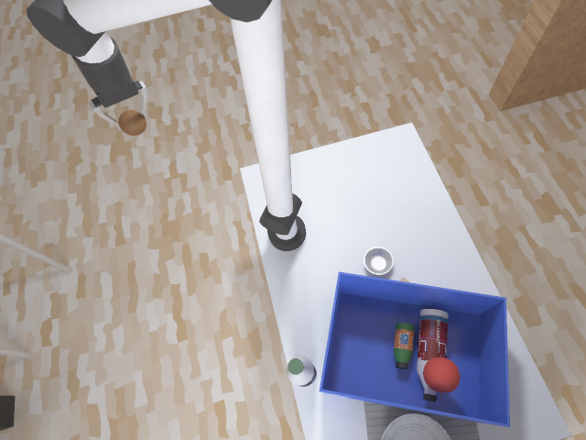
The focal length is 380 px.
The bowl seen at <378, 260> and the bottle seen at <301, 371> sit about 42.3 cm from each other.
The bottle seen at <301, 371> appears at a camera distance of 75.4 cm.
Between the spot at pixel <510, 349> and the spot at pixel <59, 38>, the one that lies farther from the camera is the spot at pixel <510, 349>.
